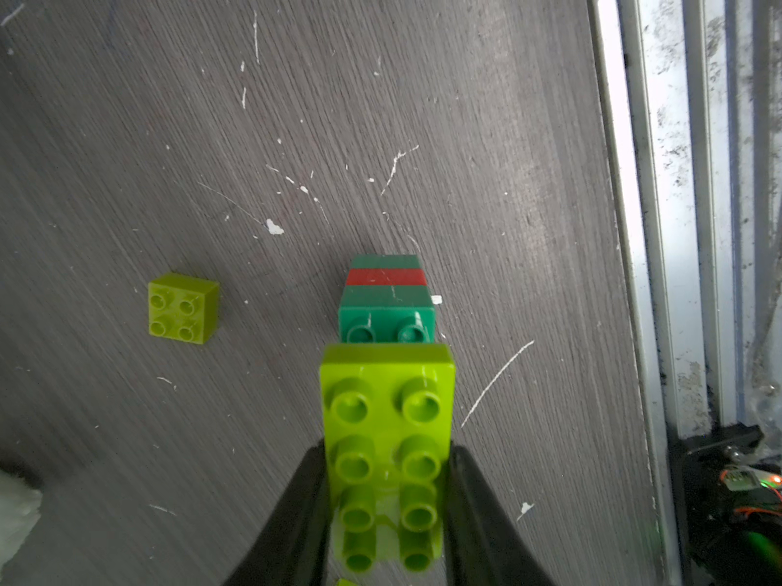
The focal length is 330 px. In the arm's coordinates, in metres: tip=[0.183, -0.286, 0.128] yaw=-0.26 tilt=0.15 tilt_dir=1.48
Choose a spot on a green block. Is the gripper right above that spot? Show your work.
Green block: at (182, 298)
Going straight down, the gripper lands at: (381, 467)
Error right in the image ~ -0.118 m
Error up in the image ~ 0.011 m
Image right, in the arm's axes = (cos(yaw), sin(yaw)) = (cos(-0.26), sin(-0.26)) = (0.966, -0.257)
Image up, in the arm's axes = (-sin(yaw), cos(yaw)) = (0.257, 0.966)
Move = error right * image right + error up * image up = -0.118 * (0.966, -0.257) + 0.011 * (0.257, 0.966) = (-0.111, 0.041) m
Goal = tip + move = (0.183, -0.286) + (-0.111, 0.041) = (0.072, -0.245) m
Length of the move = sqrt((-0.111)**2 + 0.041**2) = 0.118 m
Lined up (within 0.02 m)? 0.118 >= 0.02, so no
